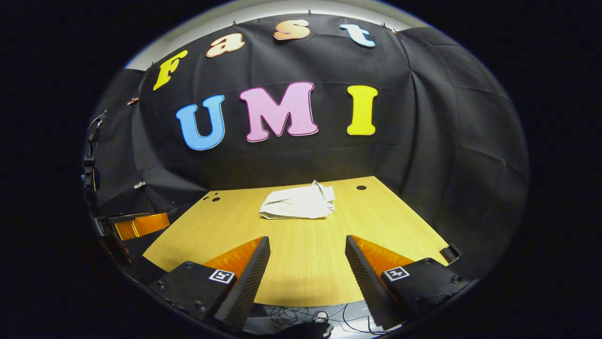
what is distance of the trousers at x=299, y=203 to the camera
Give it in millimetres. Maybe 597 millimetres.
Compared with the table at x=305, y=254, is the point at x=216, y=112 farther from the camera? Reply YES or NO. YES
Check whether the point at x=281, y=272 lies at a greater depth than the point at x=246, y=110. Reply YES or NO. NO
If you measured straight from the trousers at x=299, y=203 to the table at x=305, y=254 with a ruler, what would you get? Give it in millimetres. That's roughly 248 millimetres.
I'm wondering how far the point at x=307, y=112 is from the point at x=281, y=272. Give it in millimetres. My estimate is 735 millimetres.
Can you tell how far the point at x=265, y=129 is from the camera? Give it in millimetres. 693 millimetres.
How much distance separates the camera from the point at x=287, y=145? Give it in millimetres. About 752 millimetres.
